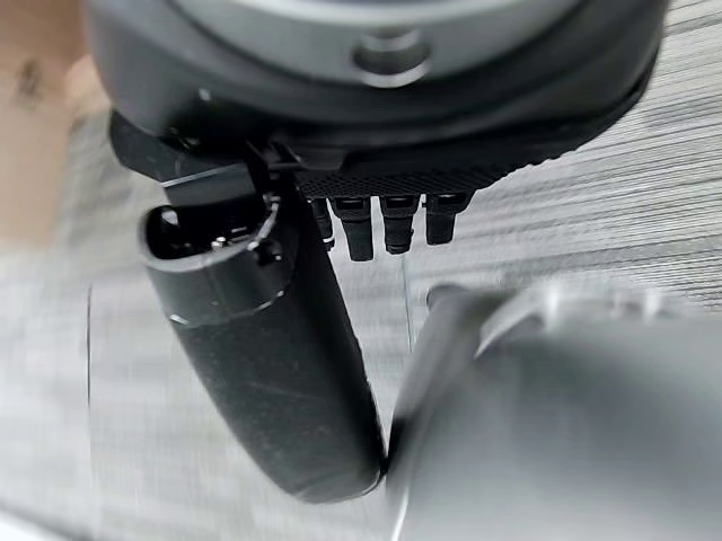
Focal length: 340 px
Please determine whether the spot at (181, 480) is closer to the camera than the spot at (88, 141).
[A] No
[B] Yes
[B]
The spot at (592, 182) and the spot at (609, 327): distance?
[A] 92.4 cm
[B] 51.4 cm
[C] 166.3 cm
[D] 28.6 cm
[B]
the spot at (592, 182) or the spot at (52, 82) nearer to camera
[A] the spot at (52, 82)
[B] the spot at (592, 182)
[B]
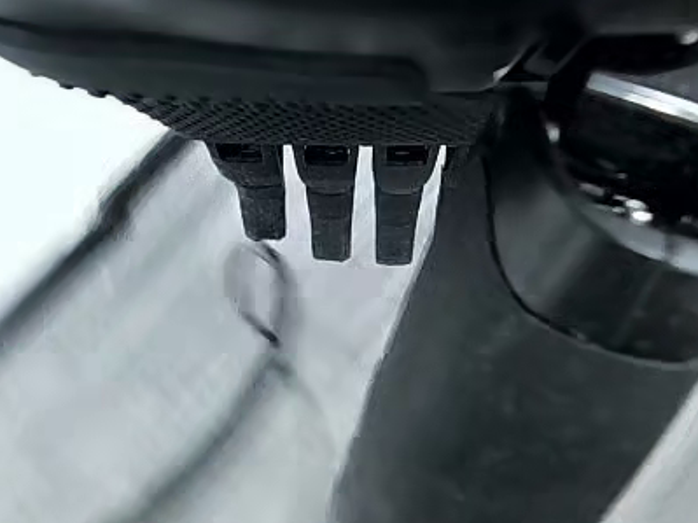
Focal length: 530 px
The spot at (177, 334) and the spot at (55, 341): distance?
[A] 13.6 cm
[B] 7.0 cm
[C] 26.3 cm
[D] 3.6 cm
[A]
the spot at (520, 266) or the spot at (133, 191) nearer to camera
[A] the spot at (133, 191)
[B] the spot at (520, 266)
[B]
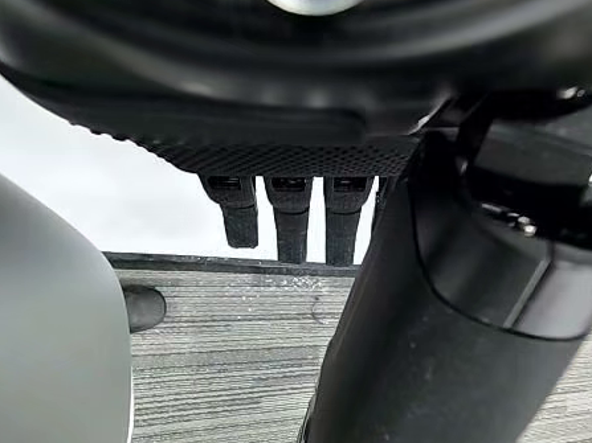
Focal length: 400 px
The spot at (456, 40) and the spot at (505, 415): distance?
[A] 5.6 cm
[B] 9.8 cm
[A]
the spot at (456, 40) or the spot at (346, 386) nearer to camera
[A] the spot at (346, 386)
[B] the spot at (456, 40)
[B]
